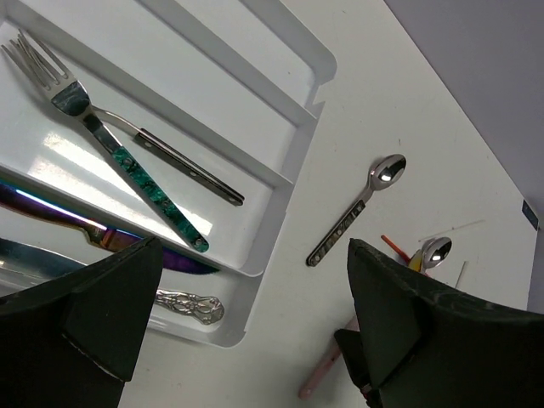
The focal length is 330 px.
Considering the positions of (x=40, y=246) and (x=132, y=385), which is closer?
(x=40, y=246)

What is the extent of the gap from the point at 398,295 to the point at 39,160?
0.26 metres

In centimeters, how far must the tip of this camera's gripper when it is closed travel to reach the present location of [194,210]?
17.2

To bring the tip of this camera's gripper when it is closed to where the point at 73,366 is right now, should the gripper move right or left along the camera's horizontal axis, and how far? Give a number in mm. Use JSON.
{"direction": "left", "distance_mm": 43}

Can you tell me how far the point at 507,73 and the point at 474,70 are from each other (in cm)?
4.6

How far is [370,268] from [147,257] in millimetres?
85

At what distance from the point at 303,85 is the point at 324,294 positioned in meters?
0.25

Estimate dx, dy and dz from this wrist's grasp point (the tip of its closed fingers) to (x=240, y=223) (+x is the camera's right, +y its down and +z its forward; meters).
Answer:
(-0.020, -0.001, 0.189)

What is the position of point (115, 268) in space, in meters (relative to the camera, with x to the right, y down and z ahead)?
(-0.047, 0.019, 0.105)

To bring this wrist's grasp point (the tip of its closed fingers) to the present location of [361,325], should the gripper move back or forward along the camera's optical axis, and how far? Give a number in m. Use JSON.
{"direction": "back", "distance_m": 0.025}

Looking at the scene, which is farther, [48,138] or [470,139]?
[470,139]

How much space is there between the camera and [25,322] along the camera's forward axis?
6.6 centimetres

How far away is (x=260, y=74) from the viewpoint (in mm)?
329

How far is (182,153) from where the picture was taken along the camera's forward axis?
304 mm

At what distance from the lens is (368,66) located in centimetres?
46.6

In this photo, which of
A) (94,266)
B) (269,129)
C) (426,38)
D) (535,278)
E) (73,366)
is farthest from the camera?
(535,278)

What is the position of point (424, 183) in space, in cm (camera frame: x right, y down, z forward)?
(25.8, -3.9, 53.9)

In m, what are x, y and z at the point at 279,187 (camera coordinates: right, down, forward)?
(0.014, -0.021, 0.354)

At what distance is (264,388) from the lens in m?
0.35

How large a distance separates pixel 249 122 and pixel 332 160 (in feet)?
0.42

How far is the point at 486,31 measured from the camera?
1.565 ft

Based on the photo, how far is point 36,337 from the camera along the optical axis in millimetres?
69

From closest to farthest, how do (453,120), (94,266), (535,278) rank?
(94,266) < (453,120) < (535,278)

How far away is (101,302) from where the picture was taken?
0.315 feet

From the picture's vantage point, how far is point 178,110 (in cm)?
28.3

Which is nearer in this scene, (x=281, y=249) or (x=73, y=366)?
(x=73, y=366)

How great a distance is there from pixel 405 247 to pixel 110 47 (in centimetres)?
45.5
